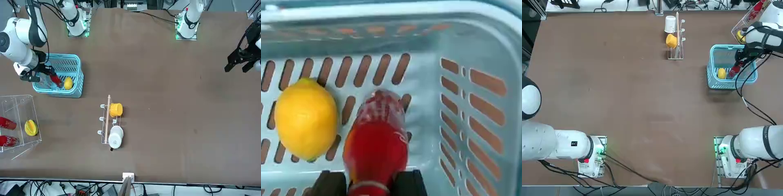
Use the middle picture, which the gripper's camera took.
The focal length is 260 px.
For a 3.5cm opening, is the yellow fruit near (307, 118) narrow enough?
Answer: Nope
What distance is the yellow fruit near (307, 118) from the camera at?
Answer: Around 25.1cm
